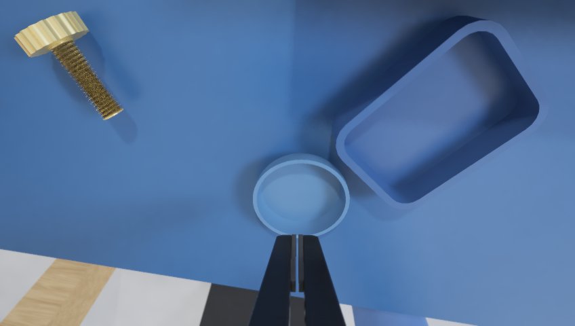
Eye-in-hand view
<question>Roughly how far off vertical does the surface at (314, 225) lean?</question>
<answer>12°</answer>
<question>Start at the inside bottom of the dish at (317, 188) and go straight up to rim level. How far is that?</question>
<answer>12mm</answer>
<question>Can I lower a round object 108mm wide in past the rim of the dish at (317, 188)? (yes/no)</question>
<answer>no</answer>
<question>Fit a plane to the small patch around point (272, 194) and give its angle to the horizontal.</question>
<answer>0°</answer>
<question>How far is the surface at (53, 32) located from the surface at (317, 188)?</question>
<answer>156mm</answer>
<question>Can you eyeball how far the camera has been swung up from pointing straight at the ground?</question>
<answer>30°</answer>
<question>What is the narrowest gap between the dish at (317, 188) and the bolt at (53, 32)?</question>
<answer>82mm</answer>
